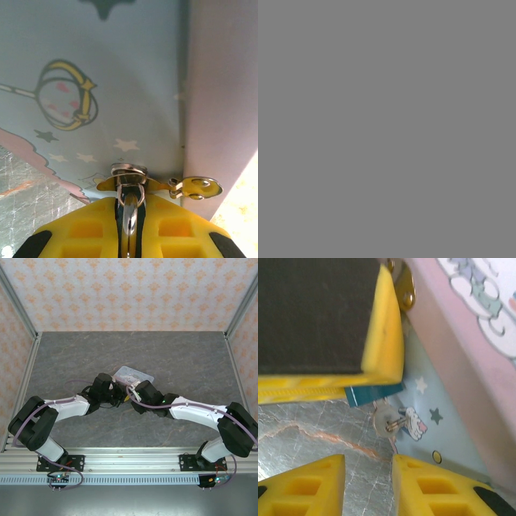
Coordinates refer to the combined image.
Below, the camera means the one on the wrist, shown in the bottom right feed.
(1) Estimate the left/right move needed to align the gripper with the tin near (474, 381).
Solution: From here, 3.0 centimeters right.
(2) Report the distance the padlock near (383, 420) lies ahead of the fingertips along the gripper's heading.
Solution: 1.8 centimeters along the approach axis.
